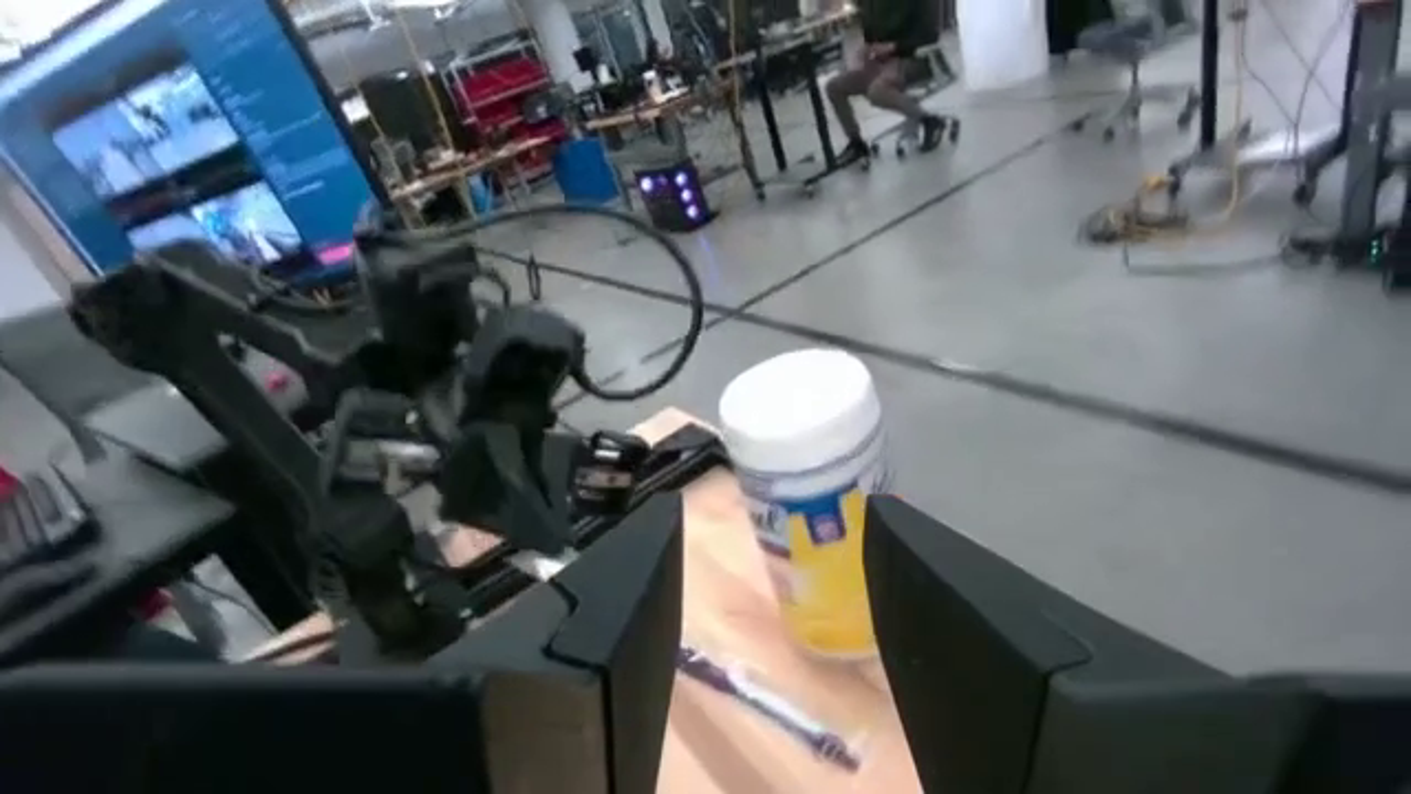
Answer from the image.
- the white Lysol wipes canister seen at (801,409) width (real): 0.10 metres
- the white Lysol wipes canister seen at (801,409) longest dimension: 0.22 metres
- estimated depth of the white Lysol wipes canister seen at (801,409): 0.46 metres
